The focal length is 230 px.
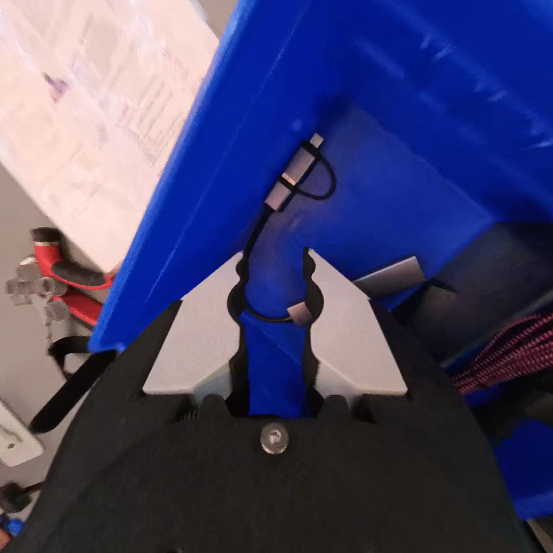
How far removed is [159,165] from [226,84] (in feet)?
0.47

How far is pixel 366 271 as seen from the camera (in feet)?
0.59

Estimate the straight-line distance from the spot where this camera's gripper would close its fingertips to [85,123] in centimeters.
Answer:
21.1

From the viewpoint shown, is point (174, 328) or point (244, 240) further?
point (244, 240)

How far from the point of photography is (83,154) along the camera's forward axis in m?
0.21

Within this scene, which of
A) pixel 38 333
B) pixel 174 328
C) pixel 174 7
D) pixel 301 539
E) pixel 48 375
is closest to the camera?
pixel 301 539

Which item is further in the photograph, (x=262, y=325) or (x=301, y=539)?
(x=262, y=325)

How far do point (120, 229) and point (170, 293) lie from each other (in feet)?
0.36

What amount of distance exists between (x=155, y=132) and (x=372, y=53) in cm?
16.7

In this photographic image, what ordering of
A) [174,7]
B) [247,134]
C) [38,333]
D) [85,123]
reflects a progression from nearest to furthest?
[247,134], [174,7], [85,123], [38,333]

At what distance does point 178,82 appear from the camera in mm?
174

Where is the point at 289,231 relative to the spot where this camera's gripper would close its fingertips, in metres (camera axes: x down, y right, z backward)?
(-0.021, 0.010, -0.035)

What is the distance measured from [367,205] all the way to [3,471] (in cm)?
105.1

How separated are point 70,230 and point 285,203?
21.3cm

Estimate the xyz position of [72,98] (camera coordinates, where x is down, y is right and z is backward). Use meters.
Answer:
(-0.153, -0.175, -0.199)

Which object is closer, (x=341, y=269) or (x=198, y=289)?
(x=198, y=289)

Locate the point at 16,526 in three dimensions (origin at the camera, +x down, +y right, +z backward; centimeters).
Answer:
(76.5, -79.4, -70.9)

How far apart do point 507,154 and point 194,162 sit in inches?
5.08

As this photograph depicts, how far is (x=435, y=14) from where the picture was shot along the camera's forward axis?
6.9 centimetres

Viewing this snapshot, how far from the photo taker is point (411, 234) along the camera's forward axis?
163 mm

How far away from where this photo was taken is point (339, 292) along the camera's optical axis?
0.10m

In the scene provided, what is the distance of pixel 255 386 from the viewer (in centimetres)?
18.6

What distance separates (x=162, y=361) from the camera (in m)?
0.07

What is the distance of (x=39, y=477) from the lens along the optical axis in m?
0.56

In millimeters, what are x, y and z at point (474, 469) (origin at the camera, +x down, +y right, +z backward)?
(40, 41, -48)

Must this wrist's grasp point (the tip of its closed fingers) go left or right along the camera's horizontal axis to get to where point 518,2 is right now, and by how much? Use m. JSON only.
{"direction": "right", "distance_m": 0.057}

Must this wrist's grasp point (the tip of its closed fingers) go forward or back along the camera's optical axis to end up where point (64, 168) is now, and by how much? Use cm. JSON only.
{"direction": "forward", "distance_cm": 6.4}
